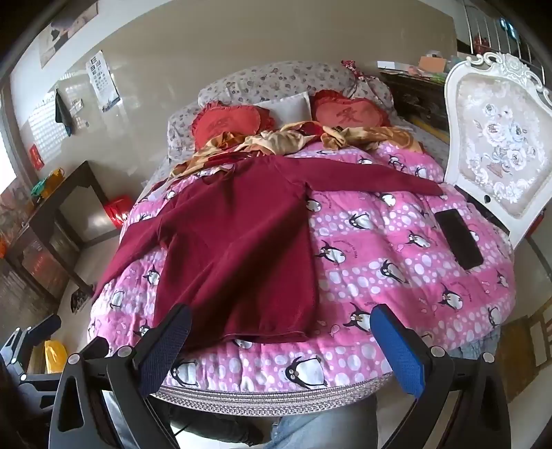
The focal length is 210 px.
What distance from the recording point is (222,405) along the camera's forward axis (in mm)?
242

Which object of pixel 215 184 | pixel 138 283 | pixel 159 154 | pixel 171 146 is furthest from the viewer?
pixel 159 154

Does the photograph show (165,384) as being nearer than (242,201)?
Yes

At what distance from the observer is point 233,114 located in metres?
0.827

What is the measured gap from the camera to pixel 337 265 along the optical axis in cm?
36.0

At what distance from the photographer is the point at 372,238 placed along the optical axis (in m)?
0.382

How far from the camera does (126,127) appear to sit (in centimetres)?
108.3

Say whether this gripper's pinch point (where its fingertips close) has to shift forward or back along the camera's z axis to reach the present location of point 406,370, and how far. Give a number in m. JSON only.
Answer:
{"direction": "back", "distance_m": 0.061}

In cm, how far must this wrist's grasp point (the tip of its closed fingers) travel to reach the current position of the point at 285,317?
19.1

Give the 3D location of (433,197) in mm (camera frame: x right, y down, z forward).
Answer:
(395, -120, 424)

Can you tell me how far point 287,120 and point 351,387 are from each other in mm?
1010

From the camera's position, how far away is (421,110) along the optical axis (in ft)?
2.948

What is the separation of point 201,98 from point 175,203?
31.63 inches

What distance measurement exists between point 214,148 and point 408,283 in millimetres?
791

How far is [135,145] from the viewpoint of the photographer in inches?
47.24

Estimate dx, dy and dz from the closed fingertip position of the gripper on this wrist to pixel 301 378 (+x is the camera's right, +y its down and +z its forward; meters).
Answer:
(0.031, 0.141, 0.113)

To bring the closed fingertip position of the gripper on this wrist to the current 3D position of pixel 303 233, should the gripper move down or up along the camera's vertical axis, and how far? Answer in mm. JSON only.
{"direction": "up", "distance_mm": 60}

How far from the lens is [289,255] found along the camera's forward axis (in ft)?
1.265

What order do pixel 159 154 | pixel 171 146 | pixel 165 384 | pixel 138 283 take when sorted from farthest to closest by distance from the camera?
pixel 159 154 > pixel 171 146 > pixel 138 283 > pixel 165 384

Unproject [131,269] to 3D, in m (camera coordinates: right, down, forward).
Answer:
(-0.350, 0.059, 0.423)

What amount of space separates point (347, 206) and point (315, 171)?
0.121 m

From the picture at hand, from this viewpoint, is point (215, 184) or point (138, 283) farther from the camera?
point (215, 184)

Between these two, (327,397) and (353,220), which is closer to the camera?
(327,397)

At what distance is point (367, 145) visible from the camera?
0.662 metres

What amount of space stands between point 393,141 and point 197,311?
2.497 feet

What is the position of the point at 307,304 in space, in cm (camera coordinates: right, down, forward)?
(4.5, 8.8, 30.4)

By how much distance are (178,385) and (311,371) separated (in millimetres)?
210
